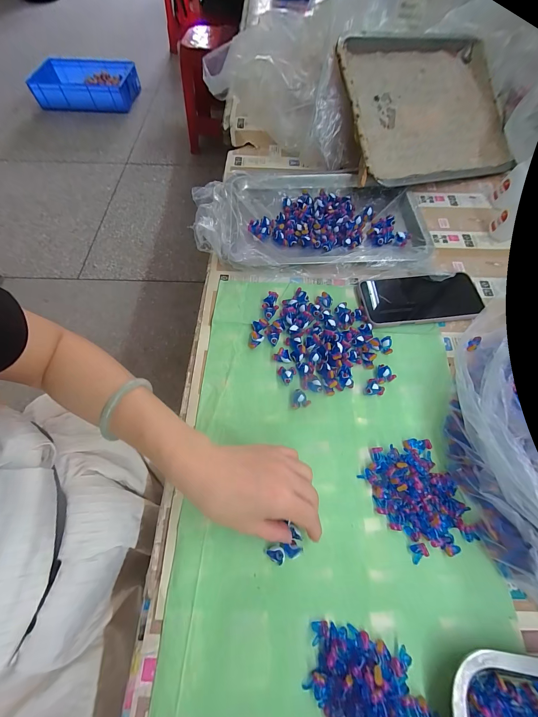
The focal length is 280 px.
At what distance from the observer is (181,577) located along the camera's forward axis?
251 millimetres

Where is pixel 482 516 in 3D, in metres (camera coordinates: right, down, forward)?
(0.208, 0.155, 0.273)

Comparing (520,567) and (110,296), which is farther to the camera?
(110,296)

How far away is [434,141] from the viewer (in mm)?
507

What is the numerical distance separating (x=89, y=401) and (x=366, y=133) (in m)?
0.55

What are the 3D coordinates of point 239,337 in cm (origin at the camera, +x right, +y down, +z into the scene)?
(-3.8, -2.7, 36.0)

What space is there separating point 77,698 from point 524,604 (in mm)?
426

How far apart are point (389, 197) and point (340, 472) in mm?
456

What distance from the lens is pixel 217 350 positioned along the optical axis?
13.83 inches

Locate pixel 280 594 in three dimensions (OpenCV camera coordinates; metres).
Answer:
(0.010, 0.210, 0.249)

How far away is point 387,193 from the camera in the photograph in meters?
0.48

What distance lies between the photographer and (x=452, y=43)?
1.735ft

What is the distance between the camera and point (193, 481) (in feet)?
0.72

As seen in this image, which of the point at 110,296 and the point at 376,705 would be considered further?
the point at 110,296

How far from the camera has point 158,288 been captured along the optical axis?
136.3 centimetres

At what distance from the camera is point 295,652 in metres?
0.23

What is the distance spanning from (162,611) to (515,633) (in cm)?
30.3

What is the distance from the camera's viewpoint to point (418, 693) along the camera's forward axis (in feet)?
0.73

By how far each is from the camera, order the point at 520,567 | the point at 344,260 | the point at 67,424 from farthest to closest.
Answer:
the point at 344,260, the point at 67,424, the point at 520,567

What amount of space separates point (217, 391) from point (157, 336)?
1.01 meters

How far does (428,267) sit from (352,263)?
110 millimetres

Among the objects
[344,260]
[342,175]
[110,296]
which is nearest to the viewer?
[344,260]
